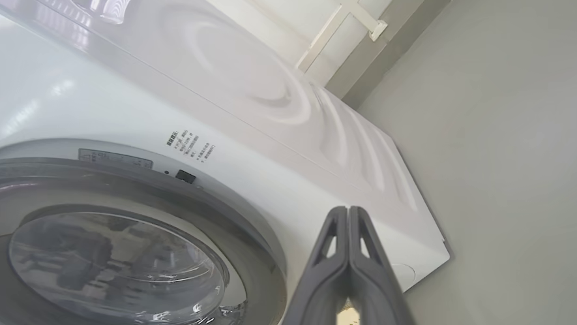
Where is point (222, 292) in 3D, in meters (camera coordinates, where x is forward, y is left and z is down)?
(0.525, 0.109, 0.211)

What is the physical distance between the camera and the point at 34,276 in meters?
0.522

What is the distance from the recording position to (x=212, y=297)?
0.552 m

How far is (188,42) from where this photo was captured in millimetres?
507

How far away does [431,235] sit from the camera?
0.541 m

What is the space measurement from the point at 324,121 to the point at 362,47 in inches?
30.30

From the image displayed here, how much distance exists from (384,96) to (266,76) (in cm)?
61.7

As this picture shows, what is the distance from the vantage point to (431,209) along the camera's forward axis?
65.3cm

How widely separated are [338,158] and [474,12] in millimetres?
703

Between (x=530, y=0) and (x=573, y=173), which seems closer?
(x=573, y=173)

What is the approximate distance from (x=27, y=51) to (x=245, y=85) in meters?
0.256

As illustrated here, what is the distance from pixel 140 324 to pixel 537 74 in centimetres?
90.8

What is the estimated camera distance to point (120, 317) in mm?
607

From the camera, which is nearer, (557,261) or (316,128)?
(557,261)

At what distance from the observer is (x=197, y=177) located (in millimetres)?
423

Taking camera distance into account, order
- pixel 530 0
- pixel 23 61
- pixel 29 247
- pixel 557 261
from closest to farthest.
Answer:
1. pixel 23 61
2. pixel 557 261
3. pixel 29 247
4. pixel 530 0

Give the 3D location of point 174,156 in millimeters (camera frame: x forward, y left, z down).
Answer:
(403, 134, -6)

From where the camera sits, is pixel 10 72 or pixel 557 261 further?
pixel 557 261

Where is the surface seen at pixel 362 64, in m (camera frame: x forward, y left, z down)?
(1.201, -0.274, -0.366)

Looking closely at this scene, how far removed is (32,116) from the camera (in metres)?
0.375

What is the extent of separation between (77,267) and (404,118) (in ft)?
2.731

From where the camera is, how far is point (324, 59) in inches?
53.57

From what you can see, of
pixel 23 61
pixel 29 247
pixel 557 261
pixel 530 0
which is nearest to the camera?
pixel 23 61
